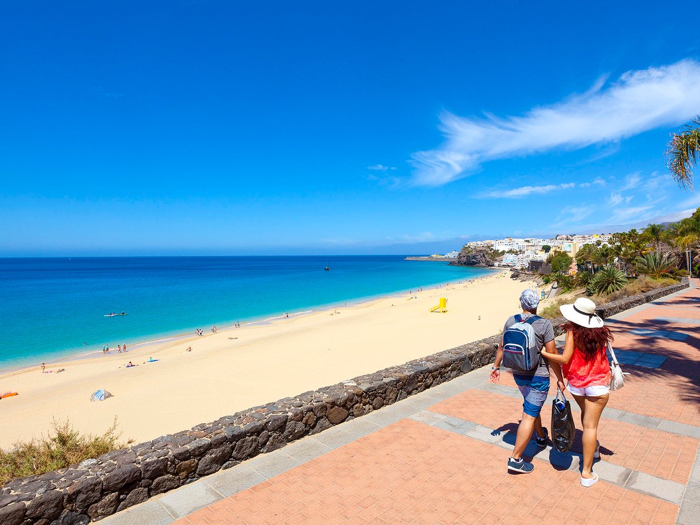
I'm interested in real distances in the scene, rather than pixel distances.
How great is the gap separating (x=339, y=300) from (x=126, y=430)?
33.3 metres

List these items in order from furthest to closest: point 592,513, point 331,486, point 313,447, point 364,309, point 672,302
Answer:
point 364,309 > point 672,302 > point 313,447 > point 331,486 > point 592,513

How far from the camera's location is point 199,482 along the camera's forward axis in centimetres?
436

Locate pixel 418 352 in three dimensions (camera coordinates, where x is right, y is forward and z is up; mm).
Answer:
(2848, 16097, -3644)

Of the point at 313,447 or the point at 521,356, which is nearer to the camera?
the point at 521,356

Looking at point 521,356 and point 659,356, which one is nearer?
point 521,356

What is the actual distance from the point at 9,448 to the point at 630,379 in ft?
44.5

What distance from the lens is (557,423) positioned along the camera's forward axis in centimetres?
407

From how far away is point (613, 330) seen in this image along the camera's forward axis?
1039 cm

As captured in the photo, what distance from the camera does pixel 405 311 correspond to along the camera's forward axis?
30.5 meters

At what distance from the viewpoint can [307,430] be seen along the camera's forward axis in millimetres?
5252

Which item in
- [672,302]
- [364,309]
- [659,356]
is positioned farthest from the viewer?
[364,309]

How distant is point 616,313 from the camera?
1291 cm

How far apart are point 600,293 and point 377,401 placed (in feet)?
57.1

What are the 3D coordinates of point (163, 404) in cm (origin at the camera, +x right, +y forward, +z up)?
(-536, 1229, -415)

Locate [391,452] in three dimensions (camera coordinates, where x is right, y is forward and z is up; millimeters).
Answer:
(504, 4622, -2188)

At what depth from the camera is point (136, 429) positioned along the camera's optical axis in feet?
34.0

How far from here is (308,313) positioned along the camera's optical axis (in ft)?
112

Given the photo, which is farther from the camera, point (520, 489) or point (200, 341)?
point (200, 341)

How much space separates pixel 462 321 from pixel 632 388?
1797cm

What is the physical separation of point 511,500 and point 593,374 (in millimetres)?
1363

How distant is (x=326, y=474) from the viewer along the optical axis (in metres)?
4.27

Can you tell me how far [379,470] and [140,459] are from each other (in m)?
2.35
